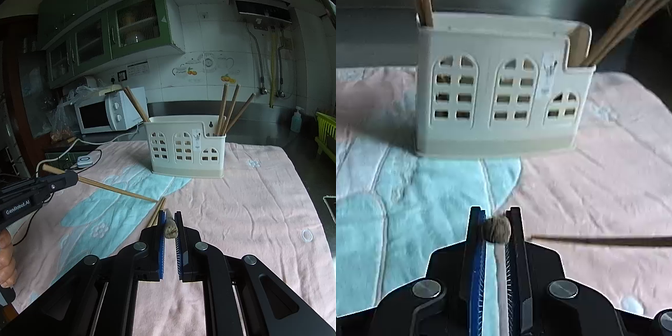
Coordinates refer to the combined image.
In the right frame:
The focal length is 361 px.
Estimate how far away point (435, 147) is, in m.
0.384
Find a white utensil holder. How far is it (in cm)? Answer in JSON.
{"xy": [503, 95], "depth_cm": 36.6}
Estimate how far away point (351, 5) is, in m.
0.990
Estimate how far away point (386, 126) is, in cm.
42.8
